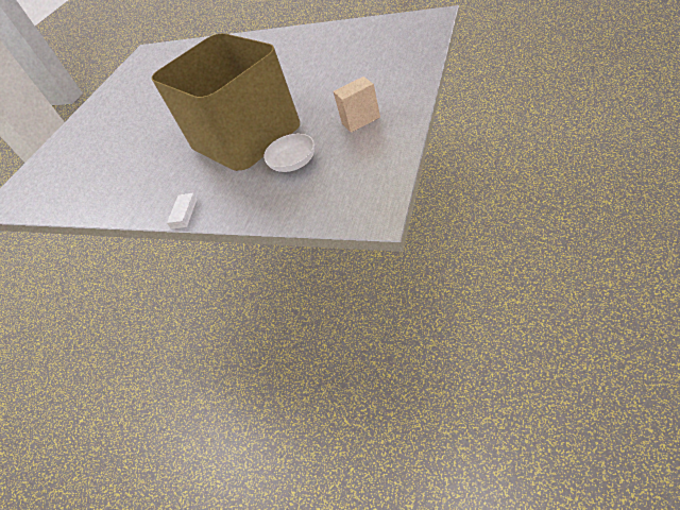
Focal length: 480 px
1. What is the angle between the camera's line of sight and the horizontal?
47°
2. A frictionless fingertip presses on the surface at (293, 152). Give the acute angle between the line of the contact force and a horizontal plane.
89°
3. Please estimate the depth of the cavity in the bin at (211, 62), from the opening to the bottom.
193mm
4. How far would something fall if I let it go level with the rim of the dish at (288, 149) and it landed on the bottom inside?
24mm
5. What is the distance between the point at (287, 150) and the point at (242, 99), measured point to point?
153mm
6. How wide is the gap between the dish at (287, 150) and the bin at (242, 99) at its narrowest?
21mm
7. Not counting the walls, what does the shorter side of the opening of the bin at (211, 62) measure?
214mm
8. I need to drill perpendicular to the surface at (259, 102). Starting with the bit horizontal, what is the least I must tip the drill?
0°
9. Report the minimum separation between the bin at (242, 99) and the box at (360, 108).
112mm
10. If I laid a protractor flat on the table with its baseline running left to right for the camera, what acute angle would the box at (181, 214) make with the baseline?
86°
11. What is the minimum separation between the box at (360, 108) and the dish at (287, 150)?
91mm
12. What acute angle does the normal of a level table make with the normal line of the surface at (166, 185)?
0°
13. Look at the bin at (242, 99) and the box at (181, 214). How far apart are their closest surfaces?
111mm
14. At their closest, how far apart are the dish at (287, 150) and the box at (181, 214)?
176mm
